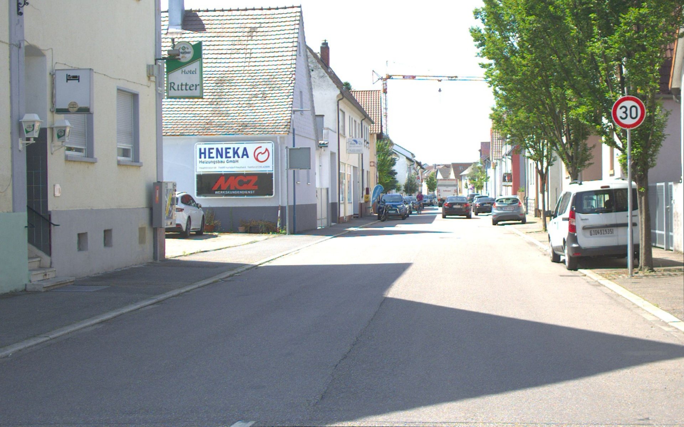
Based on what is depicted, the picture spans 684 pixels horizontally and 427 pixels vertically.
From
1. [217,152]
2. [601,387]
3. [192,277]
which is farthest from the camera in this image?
[217,152]

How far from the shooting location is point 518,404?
907cm

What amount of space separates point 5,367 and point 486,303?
25.4 ft

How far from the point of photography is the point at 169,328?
14545 millimetres

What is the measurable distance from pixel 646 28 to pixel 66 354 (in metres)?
12.4

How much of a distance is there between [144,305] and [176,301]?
1.39m

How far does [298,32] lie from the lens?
50196 millimetres

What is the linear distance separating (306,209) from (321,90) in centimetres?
801

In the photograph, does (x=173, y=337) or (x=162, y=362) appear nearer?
(x=162, y=362)

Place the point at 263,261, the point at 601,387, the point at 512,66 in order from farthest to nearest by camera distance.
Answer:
the point at 512,66 → the point at 263,261 → the point at 601,387

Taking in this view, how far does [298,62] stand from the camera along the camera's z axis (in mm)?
49184

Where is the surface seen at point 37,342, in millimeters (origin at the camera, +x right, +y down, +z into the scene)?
(-3311, 1453, 13393)

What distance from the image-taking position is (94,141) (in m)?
23.5

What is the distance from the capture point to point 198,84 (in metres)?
28.3

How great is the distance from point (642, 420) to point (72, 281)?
1381 centimetres

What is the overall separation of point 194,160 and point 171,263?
20975mm

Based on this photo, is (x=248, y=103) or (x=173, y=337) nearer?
(x=173, y=337)

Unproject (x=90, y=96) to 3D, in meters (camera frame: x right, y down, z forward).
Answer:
(-4.34, -1.95, 21.24)

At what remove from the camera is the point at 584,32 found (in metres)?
23.9

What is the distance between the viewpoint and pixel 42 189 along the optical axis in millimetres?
21215

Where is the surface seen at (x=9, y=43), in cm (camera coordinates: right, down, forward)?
(-514, -257, 1903)

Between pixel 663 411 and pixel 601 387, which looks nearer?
pixel 663 411

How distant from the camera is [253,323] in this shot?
15.0m
